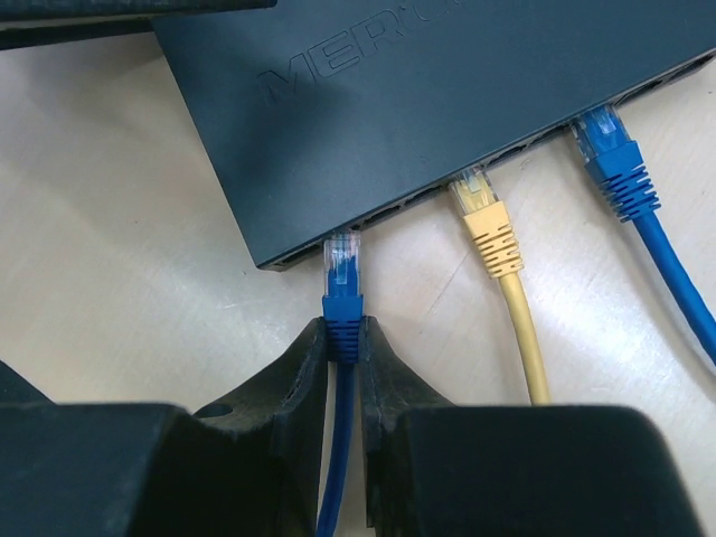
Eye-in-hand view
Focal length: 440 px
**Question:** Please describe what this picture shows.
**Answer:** A black gripper holds the connector of a blue network cable at a port of a dark network device, while a yellow cable and another blue cable are plugged in alongside it.

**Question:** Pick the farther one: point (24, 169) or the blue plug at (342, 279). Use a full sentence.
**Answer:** Of point (24, 169) and the blue plug at (342, 279), the camera is farther from point (24, 169).

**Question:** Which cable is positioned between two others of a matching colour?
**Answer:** The yellow cable

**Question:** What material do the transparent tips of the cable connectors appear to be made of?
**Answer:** Clear plastic

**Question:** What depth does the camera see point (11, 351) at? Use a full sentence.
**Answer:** The camera sees point (11, 351) at a depth of 17 centimeters.

